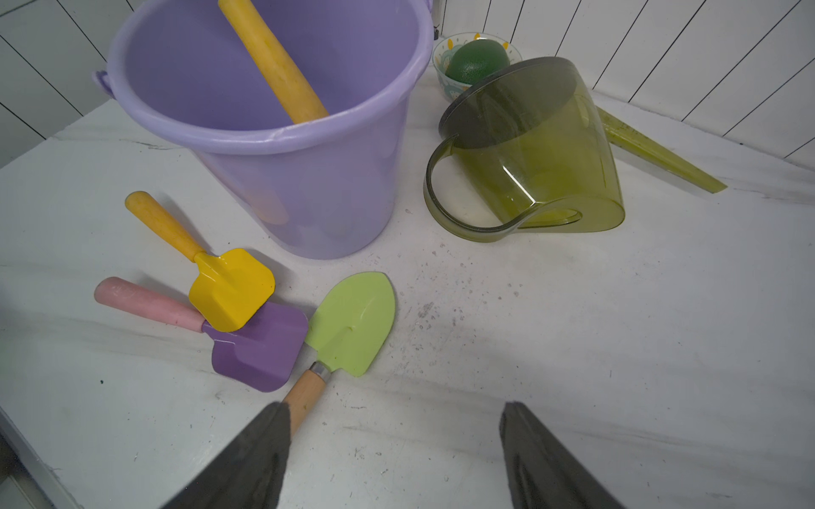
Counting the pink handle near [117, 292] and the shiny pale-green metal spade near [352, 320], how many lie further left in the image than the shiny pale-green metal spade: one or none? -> one
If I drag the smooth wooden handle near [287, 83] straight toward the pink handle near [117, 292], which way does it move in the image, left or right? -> left
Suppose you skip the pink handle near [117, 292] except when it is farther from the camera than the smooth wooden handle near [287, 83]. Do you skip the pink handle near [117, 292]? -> no
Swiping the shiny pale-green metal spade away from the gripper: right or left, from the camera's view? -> left
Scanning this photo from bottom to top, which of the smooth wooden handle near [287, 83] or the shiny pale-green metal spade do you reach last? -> the smooth wooden handle
